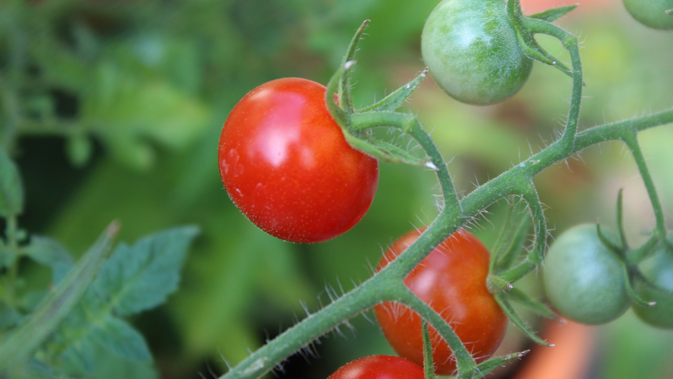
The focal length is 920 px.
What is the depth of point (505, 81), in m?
0.146
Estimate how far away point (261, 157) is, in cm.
14.5
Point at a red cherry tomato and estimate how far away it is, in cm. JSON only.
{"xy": [293, 163], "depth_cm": 14.4}
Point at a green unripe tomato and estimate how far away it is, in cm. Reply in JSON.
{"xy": [474, 48], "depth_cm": 14.4}
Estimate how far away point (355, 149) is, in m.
0.147
